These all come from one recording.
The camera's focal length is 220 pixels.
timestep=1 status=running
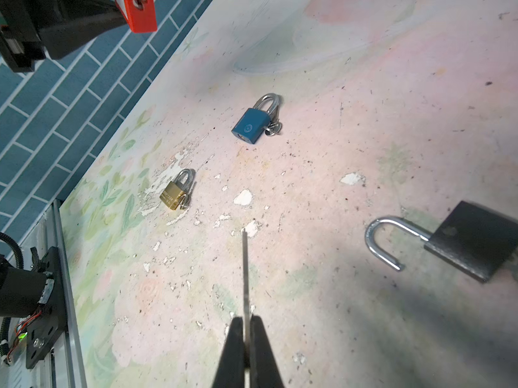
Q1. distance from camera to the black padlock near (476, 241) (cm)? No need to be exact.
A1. 12

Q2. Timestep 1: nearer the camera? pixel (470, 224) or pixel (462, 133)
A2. pixel (470, 224)

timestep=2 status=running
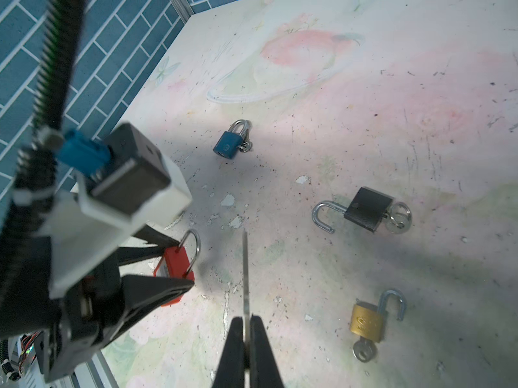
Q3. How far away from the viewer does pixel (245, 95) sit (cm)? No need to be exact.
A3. 38

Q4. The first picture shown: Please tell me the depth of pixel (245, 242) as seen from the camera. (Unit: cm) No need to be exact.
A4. 20

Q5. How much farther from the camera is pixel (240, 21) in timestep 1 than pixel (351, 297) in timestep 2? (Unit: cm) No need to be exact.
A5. 24

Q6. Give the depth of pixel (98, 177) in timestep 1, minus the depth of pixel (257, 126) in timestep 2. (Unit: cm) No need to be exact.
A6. 12

